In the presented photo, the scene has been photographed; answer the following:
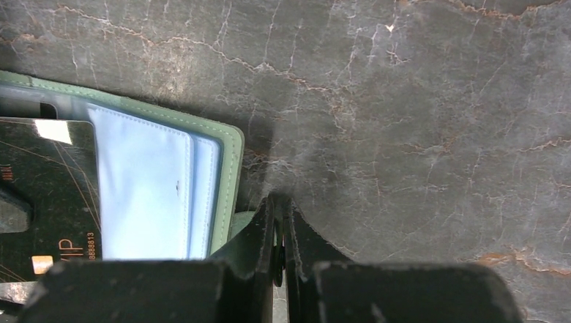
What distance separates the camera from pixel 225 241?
0.151m

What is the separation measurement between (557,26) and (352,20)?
84 mm

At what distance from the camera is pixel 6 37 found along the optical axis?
0.135m

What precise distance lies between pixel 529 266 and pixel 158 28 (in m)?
0.210

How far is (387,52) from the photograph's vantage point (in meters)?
0.134

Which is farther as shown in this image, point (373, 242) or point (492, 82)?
point (373, 242)

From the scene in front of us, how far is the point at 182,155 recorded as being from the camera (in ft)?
0.453

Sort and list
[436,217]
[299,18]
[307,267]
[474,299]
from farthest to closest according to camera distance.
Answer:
[436,217], [299,18], [307,267], [474,299]

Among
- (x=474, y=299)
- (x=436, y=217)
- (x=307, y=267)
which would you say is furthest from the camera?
(x=436, y=217)

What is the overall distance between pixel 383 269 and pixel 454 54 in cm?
13.0

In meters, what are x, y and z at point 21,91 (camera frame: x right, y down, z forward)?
(-0.116, -0.031, 0.137)

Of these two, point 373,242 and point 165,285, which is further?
point 373,242

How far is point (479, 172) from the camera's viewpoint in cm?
14.7

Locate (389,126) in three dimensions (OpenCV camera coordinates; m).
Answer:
(0.047, -0.016, 0.142)

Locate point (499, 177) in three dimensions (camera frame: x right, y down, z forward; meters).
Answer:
(0.100, 0.008, 0.148)

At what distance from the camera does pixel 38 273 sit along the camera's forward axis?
152 millimetres

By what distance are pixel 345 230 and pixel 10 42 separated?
17.2cm

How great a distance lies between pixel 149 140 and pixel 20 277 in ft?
0.319

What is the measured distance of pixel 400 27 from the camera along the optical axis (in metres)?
0.131

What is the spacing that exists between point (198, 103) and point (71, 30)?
61mm

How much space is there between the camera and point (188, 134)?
134 mm

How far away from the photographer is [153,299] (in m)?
0.032
